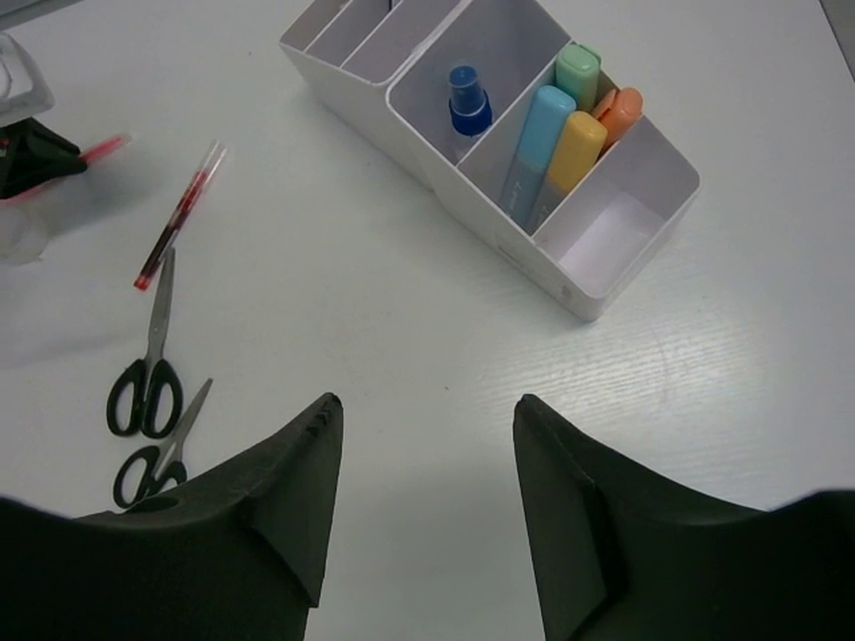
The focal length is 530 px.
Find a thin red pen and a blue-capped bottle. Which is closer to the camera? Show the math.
Thin red pen: pixel (206, 172), depth ≈ 44.5 cm
Blue-capped bottle: pixel (470, 107), depth ≈ 27.6 cm
Compare the depths: 27.6 < 44.5
Closer: blue-capped bottle
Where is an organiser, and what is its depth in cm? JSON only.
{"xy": [376, 63], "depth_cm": 30.8}
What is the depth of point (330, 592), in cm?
35.3
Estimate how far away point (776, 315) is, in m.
0.33
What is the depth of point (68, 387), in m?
0.43
